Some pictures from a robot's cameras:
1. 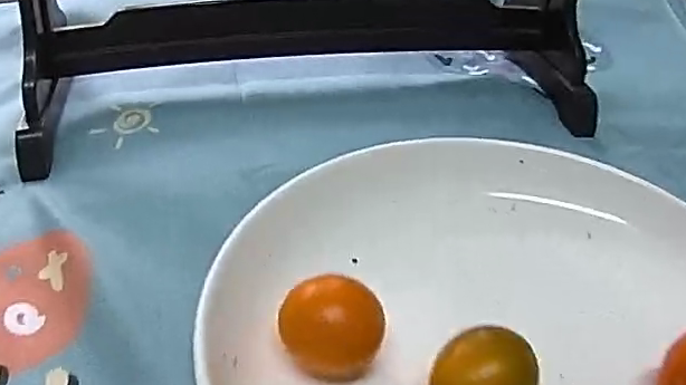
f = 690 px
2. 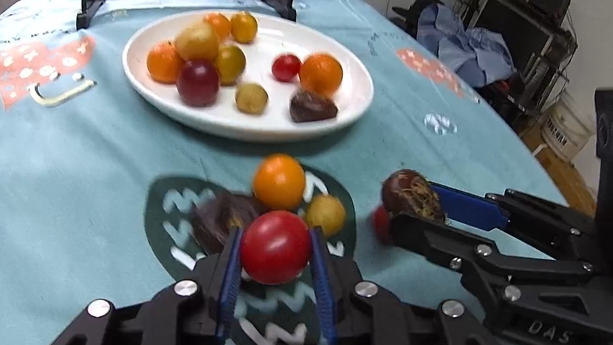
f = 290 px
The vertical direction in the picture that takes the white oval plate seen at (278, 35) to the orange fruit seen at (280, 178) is down.
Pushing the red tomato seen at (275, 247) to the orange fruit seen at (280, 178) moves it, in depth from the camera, farther
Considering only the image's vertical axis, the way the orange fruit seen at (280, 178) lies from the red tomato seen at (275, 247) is up.
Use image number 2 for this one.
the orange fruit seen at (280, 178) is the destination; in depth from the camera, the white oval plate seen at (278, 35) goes closer
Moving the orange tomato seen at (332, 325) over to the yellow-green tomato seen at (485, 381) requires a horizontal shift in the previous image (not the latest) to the right.
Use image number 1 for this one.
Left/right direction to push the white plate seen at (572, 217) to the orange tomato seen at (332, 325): left.
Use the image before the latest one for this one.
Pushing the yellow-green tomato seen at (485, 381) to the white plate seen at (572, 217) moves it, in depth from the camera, farther
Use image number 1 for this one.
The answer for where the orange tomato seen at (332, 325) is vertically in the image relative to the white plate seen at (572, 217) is down.
